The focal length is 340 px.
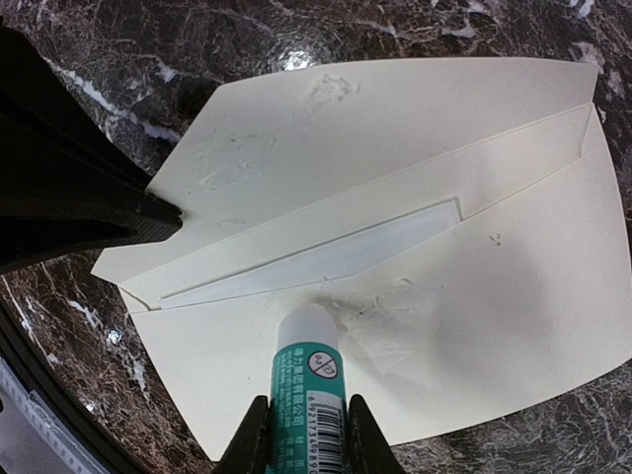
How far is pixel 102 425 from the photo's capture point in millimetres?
182

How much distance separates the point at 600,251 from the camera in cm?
9.4

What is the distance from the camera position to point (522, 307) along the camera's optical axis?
105 millimetres

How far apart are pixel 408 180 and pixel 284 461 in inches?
3.53

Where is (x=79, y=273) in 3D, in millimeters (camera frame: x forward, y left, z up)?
(156, 125, -19)

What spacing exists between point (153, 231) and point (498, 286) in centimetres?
11.8

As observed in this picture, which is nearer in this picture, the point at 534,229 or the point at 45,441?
the point at 534,229

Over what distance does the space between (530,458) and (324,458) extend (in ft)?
0.432

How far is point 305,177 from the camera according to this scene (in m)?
0.107

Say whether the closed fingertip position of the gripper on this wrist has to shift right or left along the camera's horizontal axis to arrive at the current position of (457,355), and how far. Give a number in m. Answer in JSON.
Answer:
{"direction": "right", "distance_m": 0.057}

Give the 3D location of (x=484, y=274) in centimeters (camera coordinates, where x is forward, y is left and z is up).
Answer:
(10.7, -6.2, -1.3)

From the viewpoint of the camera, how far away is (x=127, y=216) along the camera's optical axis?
0.083 m

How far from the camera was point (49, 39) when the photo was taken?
0.450 ft

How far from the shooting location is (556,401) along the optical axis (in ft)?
0.353

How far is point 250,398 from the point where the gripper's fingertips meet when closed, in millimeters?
57

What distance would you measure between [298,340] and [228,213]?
4.9 centimetres

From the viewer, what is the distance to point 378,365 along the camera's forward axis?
123mm

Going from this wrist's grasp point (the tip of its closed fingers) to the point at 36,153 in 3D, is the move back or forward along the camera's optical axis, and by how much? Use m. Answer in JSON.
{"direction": "back", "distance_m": 0.039}

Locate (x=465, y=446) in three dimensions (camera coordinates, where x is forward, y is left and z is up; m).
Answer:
(0.121, -0.072, -0.095)

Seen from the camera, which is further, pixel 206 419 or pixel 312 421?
pixel 206 419

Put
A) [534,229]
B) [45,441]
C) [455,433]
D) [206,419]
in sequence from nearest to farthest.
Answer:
[534,229], [455,433], [206,419], [45,441]

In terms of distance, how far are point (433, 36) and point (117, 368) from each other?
8.65 inches

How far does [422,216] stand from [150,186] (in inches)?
3.39

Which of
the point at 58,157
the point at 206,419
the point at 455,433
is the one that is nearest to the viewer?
the point at 58,157

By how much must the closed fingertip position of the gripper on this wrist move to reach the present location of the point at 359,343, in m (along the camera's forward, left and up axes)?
(0.029, -0.020, 0.012)

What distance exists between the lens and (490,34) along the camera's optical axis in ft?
0.300

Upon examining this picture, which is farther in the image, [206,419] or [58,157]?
[206,419]
